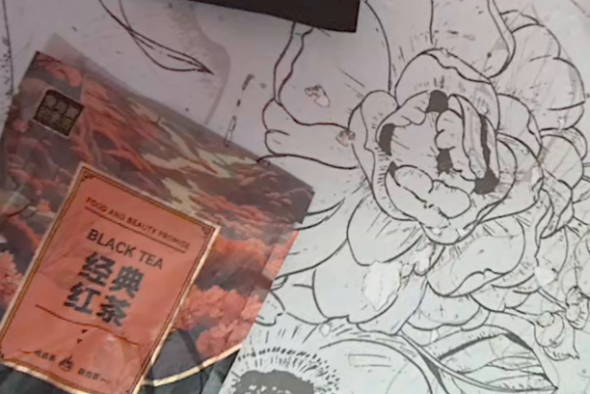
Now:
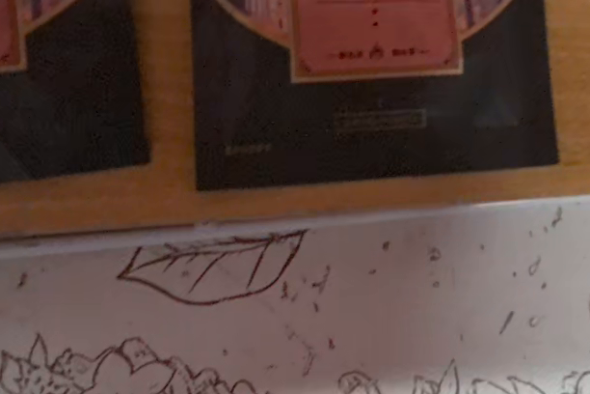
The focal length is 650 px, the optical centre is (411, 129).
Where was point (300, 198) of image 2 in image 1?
out of view
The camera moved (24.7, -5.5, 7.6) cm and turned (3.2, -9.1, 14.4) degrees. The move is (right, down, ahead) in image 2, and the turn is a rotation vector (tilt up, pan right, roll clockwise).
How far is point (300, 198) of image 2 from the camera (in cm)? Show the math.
Same point in image 1: out of view, so can't triangulate
Depth ~ 13.5 cm
